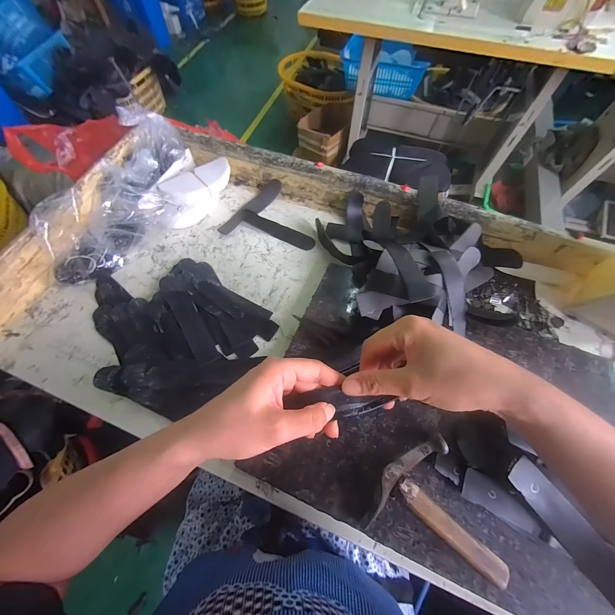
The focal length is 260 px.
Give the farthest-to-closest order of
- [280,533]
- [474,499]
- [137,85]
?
[137,85] > [280,533] > [474,499]

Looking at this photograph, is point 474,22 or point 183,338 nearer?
point 183,338

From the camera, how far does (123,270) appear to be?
1.679 ft

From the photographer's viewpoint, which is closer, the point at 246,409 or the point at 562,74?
the point at 246,409

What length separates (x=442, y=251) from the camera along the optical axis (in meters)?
0.437

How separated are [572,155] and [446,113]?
2.105 feet

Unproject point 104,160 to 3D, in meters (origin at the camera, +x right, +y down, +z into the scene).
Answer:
(-0.399, -0.289, 0.520)

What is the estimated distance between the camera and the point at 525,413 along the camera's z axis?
18.4 centimetres

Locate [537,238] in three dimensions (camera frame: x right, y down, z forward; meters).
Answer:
(0.408, -0.123, 0.469)

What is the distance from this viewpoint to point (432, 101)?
1.576 metres

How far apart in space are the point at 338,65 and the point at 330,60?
0.073 m

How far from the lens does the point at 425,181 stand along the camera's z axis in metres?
0.480

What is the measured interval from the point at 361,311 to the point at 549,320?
0.342 m

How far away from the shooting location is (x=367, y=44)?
1.131m

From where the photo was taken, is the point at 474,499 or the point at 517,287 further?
the point at 517,287

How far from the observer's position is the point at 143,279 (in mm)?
508

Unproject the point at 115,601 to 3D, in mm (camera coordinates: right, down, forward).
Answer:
(-615, 943, 848)

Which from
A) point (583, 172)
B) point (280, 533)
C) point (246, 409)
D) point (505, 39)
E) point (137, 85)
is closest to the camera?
point (246, 409)

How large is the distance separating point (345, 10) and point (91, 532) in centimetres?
161.3

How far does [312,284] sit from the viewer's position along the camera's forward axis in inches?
19.63

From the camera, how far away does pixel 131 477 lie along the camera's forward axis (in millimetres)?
210

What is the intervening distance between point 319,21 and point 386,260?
1.226 m

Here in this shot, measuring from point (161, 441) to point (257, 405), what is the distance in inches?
3.23
